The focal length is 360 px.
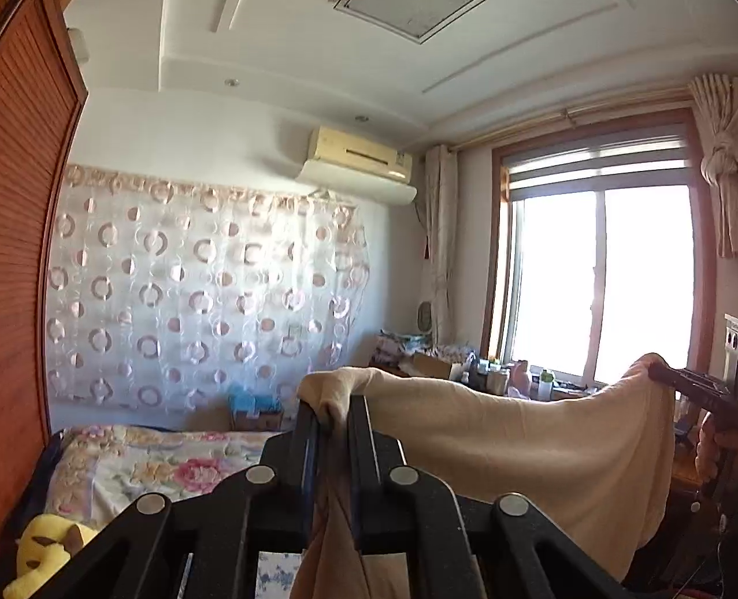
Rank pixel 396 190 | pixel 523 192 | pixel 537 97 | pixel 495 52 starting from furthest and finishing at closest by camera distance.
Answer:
pixel 396 190 > pixel 523 192 > pixel 537 97 > pixel 495 52

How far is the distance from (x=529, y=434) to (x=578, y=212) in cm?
215.6

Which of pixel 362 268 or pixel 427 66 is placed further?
pixel 362 268

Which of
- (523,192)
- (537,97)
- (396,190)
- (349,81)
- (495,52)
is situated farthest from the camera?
(396,190)

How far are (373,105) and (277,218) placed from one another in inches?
39.99

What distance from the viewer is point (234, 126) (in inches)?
79.14

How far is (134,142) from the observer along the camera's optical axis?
167.1 centimetres

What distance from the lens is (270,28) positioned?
1.372 metres

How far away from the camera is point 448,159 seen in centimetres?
254.8

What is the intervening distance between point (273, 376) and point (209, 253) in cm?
88.9

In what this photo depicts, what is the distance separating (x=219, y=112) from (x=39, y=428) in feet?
6.723

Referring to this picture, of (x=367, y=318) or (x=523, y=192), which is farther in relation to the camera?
(x=367, y=318)

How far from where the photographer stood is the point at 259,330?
7.196 ft

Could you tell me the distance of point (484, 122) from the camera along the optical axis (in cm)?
211.0

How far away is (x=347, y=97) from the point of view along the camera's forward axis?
6.890ft

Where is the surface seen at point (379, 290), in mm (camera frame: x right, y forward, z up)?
(77, 2649, 64)

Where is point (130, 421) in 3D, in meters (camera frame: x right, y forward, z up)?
(-1.423, 1.717, -0.730)

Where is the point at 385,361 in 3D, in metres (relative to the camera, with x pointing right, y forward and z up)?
(0.120, 2.566, -0.445)

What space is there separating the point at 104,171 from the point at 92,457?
160.6 centimetres

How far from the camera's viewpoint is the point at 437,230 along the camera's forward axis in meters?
2.495

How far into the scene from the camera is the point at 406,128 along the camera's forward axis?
247.4 centimetres

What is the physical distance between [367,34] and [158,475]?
212.7 cm

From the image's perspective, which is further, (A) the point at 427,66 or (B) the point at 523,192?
(B) the point at 523,192
